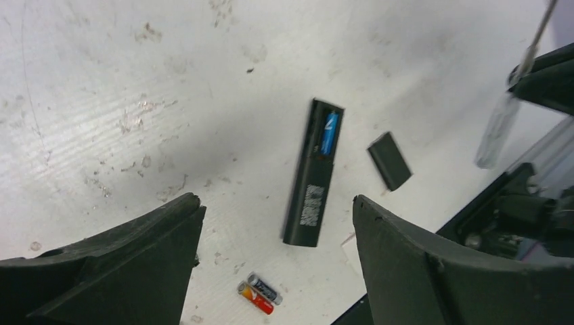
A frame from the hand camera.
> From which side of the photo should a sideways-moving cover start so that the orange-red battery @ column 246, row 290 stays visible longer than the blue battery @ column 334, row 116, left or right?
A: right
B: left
A
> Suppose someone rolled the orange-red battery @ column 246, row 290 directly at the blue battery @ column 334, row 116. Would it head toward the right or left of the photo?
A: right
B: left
A
